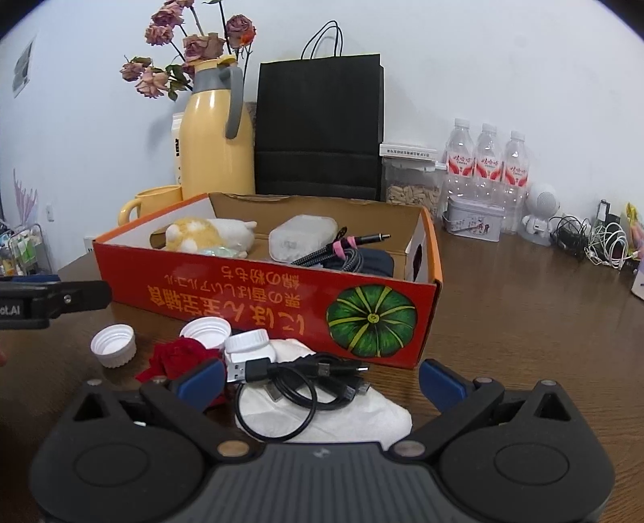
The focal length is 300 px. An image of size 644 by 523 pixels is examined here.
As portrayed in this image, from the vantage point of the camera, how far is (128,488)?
0.121 feet

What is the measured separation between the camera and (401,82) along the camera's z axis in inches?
20.01

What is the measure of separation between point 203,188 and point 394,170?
1.098 feet

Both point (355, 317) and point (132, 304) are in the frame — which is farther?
point (132, 304)

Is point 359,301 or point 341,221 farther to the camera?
point 341,221

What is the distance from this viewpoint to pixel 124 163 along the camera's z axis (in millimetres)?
784

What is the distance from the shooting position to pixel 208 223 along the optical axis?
324mm

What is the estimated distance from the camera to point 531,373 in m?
0.195

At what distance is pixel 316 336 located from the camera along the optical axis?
21.1 cm

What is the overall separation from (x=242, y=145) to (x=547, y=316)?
511 millimetres

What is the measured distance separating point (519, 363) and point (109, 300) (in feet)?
1.028

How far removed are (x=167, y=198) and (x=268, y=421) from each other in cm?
46.9

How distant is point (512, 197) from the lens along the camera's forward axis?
19.80 inches

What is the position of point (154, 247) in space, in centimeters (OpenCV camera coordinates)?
(-20.9, -5.4, 32.8)

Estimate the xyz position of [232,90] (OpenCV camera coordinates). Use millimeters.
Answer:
(-137, -307, 369)

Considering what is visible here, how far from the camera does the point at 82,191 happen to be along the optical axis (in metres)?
0.896

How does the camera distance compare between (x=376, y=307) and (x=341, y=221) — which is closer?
(x=376, y=307)
